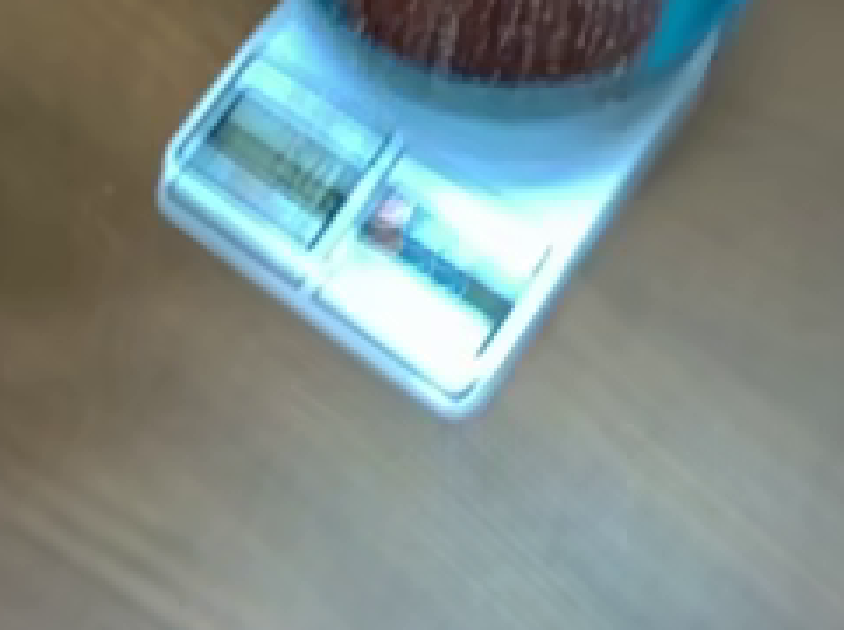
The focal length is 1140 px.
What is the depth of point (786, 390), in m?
0.403
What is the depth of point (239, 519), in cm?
40.1
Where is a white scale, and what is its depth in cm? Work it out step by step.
Pixel: (414, 215)
Endpoints: (270, 14), (593, 237)
Span in the image = √((593 - 270)² + (237 - 14)²) = 393 px
True span ≈ 15.7 cm
Distance = focal length · true span / span in the image = 1140 · 15.7 / 393 = 45.5 cm
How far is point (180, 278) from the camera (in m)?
0.441
